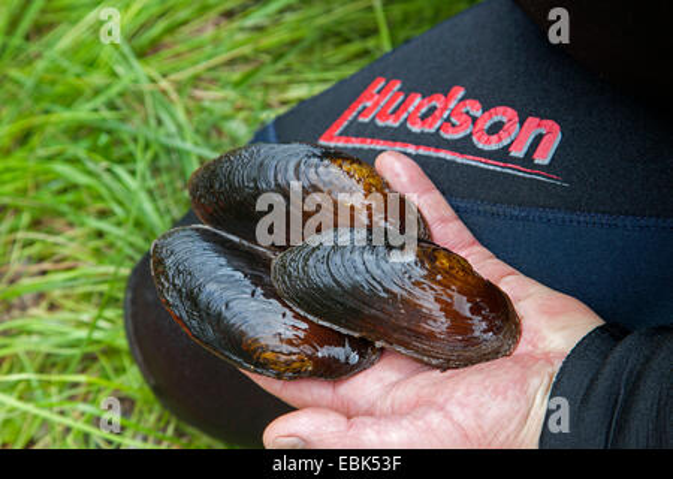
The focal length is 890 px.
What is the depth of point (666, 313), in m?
0.367
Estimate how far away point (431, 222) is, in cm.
40.4
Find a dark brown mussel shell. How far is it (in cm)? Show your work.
Position in the image: (400, 298)
Endpoints: (274, 259), (519, 334)
Apparent size = sqrt((519 - 274)^2 + (334 - 259)^2) = 256 px
True size ≈ 10.5 cm
Depth = focal length * true size / apparent size = 890 * 10.5 / 256 = 36.5 cm
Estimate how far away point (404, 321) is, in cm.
36.2
